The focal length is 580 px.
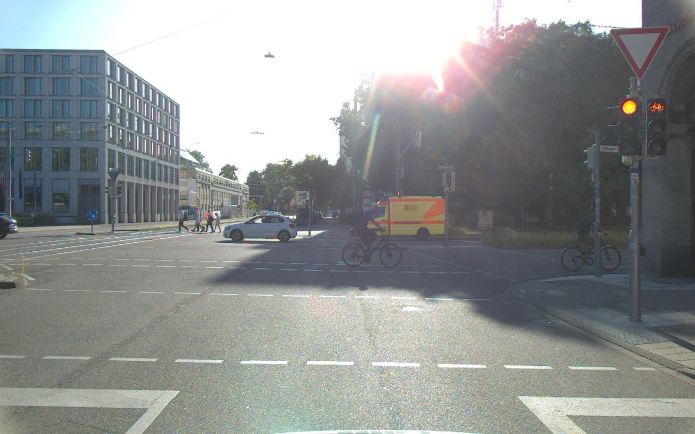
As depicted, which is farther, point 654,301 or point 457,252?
point 457,252

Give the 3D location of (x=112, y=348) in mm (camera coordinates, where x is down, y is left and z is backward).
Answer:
(1486, 2776, -6730)

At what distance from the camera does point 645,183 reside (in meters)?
14.5

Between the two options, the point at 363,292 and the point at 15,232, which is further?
the point at 15,232

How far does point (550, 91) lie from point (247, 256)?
98.4 ft

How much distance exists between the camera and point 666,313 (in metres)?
9.10

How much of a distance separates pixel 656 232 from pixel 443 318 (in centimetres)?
772

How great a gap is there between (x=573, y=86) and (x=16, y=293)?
43.9 metres

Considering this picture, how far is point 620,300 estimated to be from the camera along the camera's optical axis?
34.4ft

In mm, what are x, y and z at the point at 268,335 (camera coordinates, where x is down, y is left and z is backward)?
(1512, 1100, -7599)

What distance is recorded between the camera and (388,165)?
48534 mm

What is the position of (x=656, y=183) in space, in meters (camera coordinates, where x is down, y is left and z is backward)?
(-0.69, -7.27, -14.03)

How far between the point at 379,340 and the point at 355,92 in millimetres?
45743

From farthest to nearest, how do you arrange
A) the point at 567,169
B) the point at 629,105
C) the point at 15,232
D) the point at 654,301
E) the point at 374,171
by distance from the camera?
1. the point at 374,171
2. the point at 567,169
3. the point at 15,232
4. the point at 654,301
5. the point at 629,105

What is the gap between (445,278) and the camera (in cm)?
1493

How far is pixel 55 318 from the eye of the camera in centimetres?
841

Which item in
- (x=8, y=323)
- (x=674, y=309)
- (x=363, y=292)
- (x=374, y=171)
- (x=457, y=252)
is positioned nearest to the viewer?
(x=8, y=323)

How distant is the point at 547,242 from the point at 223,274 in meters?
15.2

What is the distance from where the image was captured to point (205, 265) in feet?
55.4

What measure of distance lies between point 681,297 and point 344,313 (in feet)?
19.7

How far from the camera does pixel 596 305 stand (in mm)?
10165

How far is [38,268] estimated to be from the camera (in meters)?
15.3

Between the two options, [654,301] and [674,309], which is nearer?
[674,309]
